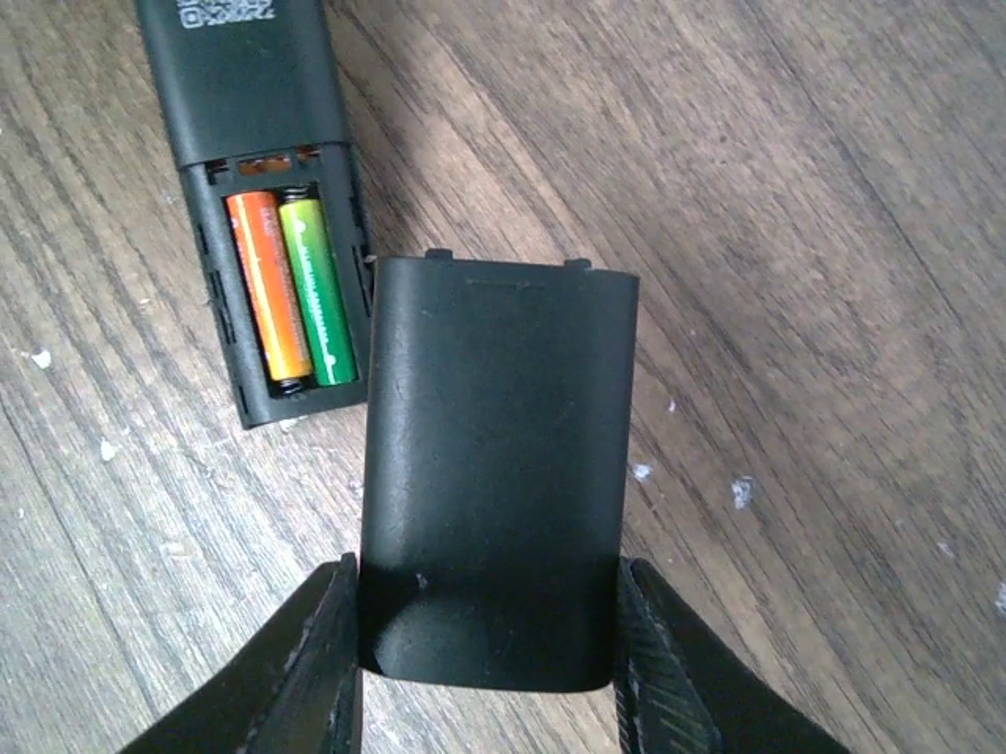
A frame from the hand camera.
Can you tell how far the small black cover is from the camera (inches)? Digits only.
3.4

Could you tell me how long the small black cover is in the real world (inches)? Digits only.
2.4

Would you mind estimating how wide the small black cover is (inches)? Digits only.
1.5

